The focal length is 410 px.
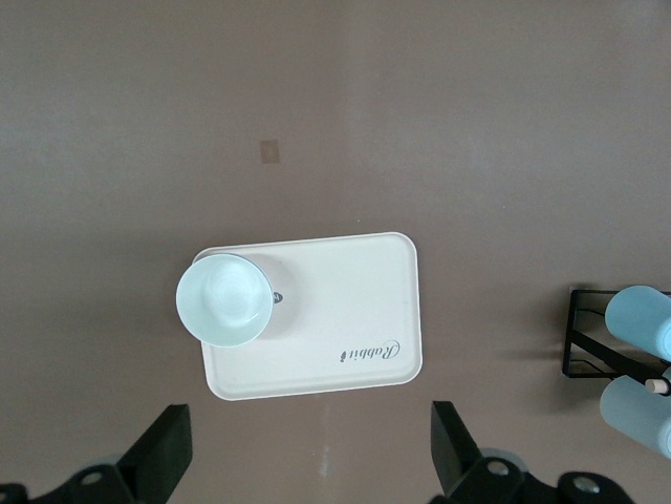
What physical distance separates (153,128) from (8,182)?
20.5 centimetres

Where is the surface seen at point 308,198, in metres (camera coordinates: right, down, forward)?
(-0.041, -0.078, 0.549)

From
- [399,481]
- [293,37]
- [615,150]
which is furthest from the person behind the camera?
[399,481]

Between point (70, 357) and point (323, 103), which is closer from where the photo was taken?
point (323, 103)

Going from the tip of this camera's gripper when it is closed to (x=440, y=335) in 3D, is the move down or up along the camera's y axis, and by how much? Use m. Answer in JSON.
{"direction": "down", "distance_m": 0.051}

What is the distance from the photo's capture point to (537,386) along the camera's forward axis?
60.5 cm

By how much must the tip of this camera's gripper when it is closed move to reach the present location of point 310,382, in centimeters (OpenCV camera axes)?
(-3.0, 12.0, 42.4)

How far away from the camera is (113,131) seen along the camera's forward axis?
1.728 ft

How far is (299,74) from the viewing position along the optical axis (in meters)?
0.525

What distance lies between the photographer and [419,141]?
544 mm

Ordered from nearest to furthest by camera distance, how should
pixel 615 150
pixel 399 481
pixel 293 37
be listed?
pixel 293 37 < pixel 615 150 < pixel 399 481

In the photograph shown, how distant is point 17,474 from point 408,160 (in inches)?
28.40

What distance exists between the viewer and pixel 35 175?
53.1 cm

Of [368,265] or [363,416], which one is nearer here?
[368,265]

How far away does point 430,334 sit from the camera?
1.921 ft

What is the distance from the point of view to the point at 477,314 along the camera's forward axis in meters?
0.584

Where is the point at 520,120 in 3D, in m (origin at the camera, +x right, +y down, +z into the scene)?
(0.245, -0.184, 0.544)

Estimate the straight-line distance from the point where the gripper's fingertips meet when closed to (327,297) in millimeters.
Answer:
406

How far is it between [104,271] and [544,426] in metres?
0.682

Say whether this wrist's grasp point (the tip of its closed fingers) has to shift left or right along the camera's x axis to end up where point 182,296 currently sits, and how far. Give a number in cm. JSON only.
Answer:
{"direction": "left", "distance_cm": 18.6}

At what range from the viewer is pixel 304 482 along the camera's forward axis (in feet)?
2.012

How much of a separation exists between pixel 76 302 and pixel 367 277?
0.406 meters

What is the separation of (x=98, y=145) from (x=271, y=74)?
245 millimetres

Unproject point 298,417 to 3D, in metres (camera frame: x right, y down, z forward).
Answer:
(-0.060, 0.237, 0.597)

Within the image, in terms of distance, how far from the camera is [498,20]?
52.4 centimetres

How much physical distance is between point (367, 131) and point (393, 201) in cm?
9.8

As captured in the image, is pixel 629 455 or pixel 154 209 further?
pixel 629 455
